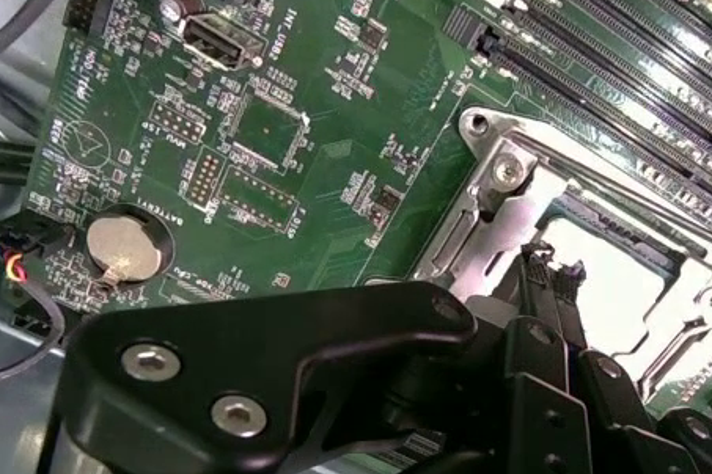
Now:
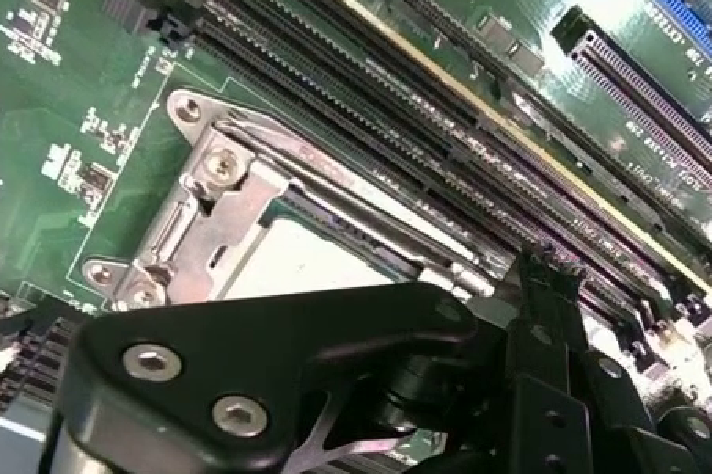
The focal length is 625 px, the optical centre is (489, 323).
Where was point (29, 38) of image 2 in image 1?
[350, 77]
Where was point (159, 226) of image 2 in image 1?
[438, 239]
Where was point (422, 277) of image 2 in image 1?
[682, 269]
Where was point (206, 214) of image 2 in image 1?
[487, 221]
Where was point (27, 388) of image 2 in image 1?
hidden
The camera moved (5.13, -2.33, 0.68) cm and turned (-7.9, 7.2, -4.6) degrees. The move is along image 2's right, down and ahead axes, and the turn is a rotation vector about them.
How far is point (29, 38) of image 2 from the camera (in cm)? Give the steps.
Match in image 1: (350, 77)
Lens distortion: too large to triangulate
Estimated depth ≈ 13.1 cm
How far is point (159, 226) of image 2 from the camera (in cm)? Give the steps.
Match in image 1: (438, 239)
Lens distortion: small
With the camera's turn undone = (438, 239) rotated by (7.9, -7.2, 4.6) degrees = (366, 139)
Disparity in x = 366 - 159 = 207 px
Pixels from centre = 366 - 489 = -123 px
Depth = (focal length · move right - pixels from centre · move ahead) / disparity = (625 · 5.13 - (-123) · 0.68) / 207 = (3206.25 - (-83.64)) / 207 = 3289.89 / 207 = 15.9 cm
